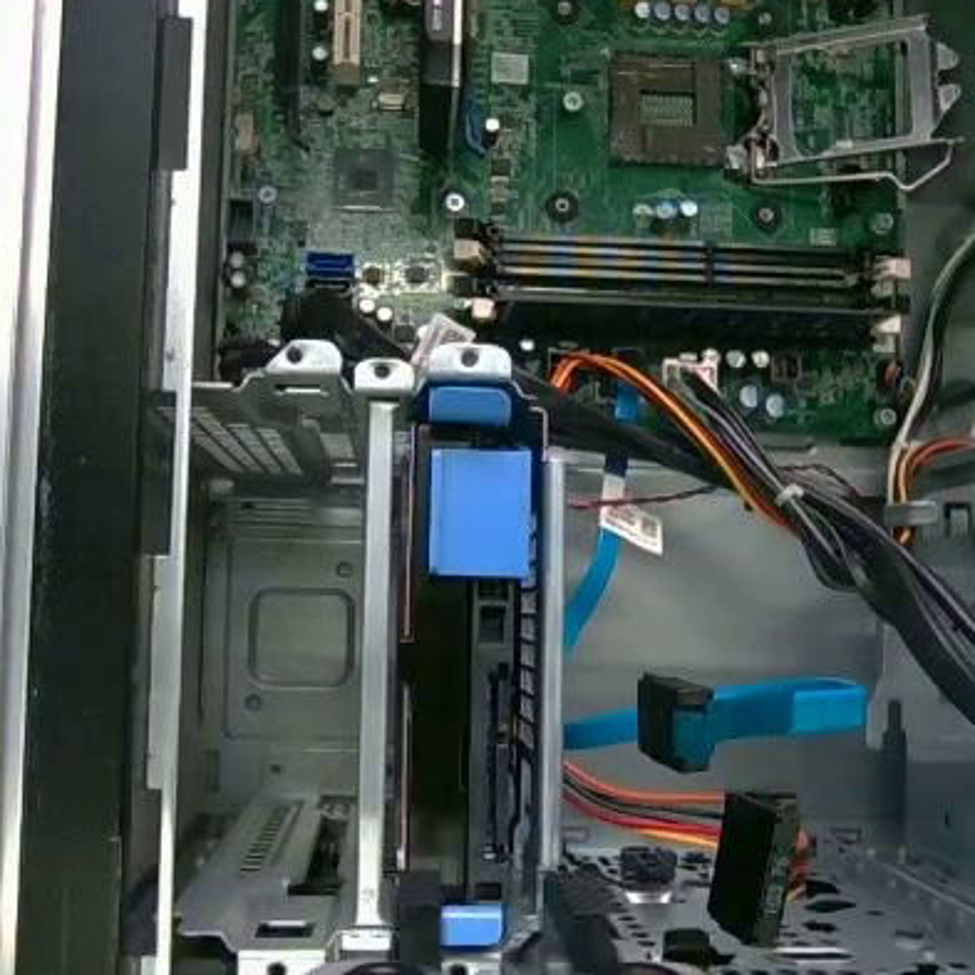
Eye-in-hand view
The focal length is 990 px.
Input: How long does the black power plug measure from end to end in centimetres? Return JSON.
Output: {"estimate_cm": 2.6}
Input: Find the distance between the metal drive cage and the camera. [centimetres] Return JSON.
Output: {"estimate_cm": 35.2}
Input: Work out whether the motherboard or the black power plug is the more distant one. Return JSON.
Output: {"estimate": "motherboard"}
